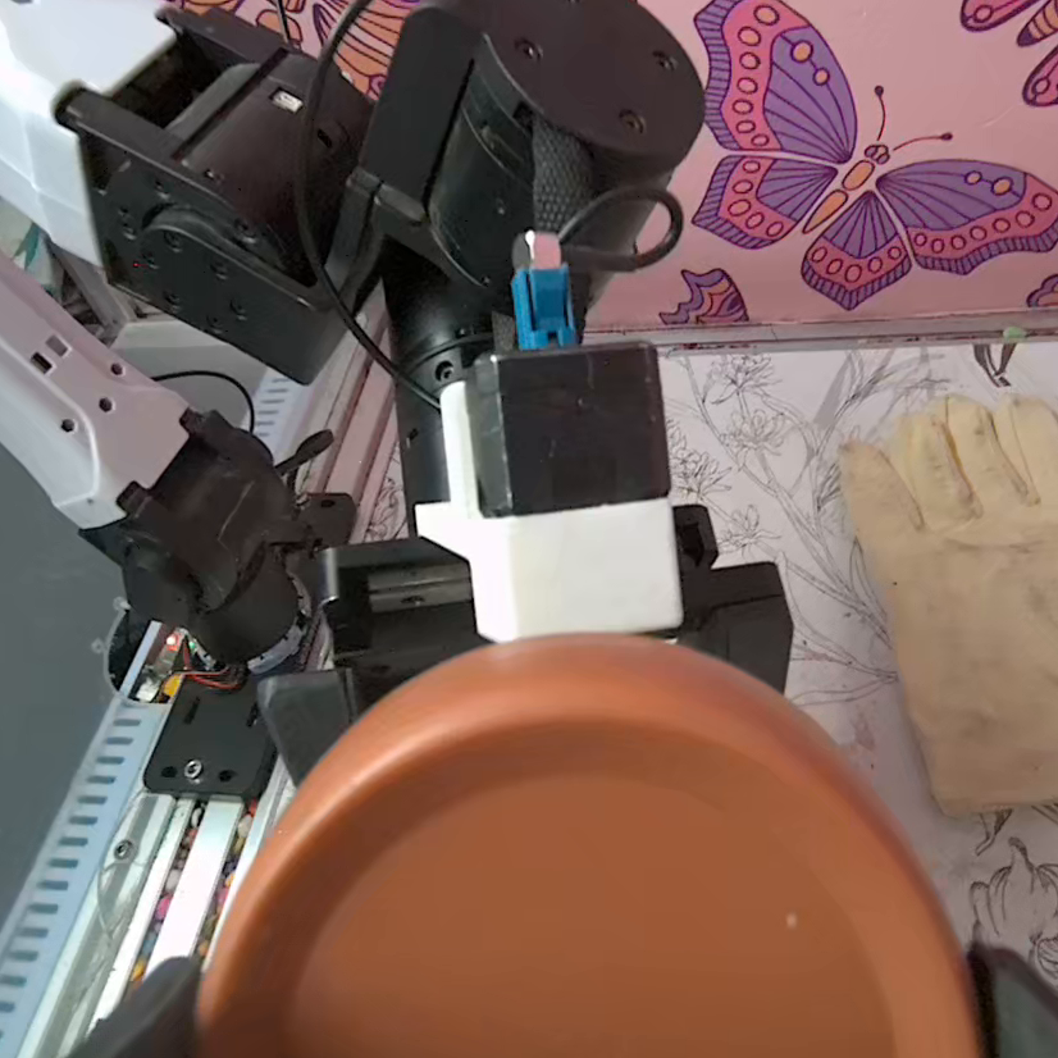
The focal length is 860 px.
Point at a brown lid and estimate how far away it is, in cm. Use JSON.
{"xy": [588, 1001], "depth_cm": 8.2}
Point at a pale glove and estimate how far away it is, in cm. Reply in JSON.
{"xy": [1027, 602], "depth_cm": 46.1}
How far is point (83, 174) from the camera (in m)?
0.230
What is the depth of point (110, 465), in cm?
38.7
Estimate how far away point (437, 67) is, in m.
0.191
